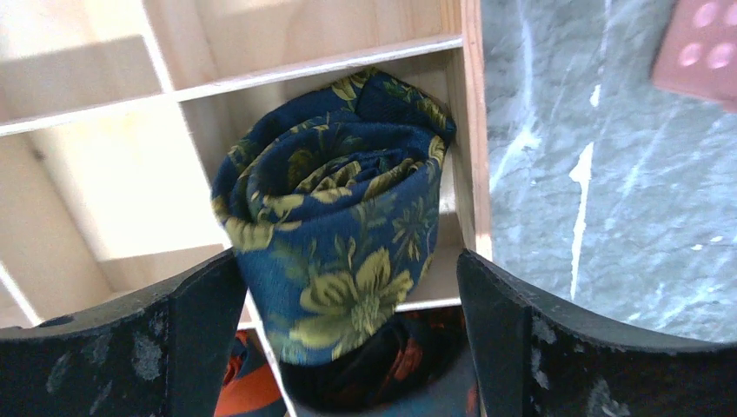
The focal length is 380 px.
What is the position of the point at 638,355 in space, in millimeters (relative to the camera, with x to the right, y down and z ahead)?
(36, 19, 50)

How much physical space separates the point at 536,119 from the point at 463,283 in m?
0.102

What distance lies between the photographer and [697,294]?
0.231m

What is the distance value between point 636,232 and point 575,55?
0.110 meters

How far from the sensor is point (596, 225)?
213mm

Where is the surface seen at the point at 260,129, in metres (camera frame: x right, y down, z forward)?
(-0.046, -0.035, 0.162)

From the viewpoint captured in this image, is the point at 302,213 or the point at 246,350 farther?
the point at 246,350

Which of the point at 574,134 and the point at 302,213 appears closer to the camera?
the point at 302,213

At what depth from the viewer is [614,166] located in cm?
19.8

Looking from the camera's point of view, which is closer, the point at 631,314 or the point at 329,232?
the point at 329,232

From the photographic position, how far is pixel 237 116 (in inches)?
7.26

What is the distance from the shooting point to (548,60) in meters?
0.176

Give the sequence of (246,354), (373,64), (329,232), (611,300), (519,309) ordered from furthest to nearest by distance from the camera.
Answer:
(611,300)
(246,354)
(373,64)
(329,232)
(519,309)

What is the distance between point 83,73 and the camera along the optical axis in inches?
7.01

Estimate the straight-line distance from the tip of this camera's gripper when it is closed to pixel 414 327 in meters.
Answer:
0.074

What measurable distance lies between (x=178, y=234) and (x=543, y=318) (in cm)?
20.0

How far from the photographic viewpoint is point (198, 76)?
158mm

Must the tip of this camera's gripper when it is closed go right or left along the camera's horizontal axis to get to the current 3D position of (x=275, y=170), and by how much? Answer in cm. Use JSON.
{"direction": "left", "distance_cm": 2.9}

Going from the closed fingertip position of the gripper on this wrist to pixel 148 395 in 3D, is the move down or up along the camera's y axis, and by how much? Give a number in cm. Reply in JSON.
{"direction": "down", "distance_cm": 2.3}

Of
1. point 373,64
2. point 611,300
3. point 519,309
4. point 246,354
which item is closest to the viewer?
point 519,309

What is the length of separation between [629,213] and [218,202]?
214 millimetres

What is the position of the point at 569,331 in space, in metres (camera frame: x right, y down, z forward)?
(0.038, 0.022, 0.069)

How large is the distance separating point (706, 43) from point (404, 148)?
12.4 centimetres

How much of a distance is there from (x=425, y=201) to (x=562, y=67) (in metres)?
0.106

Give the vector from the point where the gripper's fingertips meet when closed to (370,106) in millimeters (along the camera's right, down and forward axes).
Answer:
(8, -67, 29)

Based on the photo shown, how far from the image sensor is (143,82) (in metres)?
0.180

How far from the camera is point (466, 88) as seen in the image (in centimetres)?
13.6
